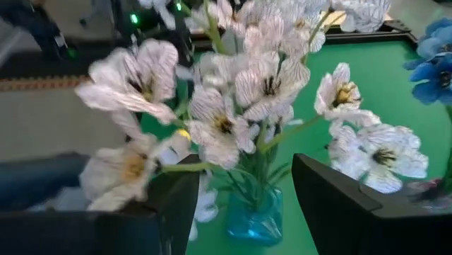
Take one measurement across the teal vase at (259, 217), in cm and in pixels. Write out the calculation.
Physical span ≈ 6.6 cm
Endpoints: (227, 217), (281, 217)
Span in the image = 281 − 227 = 54 px
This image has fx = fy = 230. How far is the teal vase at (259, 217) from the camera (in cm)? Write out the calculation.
Distance from the camera = focal length × physical span ÷ span in the image = 230 × 6.6 ÷ 54 = 28.1 cm
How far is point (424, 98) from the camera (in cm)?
16.3
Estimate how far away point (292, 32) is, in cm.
15.5
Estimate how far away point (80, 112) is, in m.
1.574
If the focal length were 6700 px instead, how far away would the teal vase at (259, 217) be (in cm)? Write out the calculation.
Distance from the camera = focal length × physical span ÷ span in the image = 6700 × 6.6 ÷ 54 = 818.9 cm
